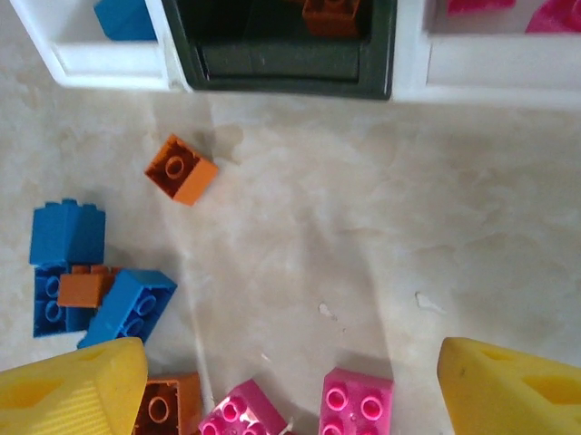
### If the photo were read like a map with north at the top, which of the pink brick near (356, 402) or the blue lego near (136, 301) would be further south?
the pink brick

### If the pink brick near (356, 402) should be pushed toward the blue lego near (136, 301), do the fingers go on its right or left side in the camera image?
right

### If the image is rotated 180 degrees, which side of the blue lego near (136, 301) does the pink brick near (356, 402) end up on: right or left?
left

### Measuring in pixels up from the bottom edge of the photo, is the pink brick near (356, 402) at a greater height than the blue lego near (136, 301)?
no

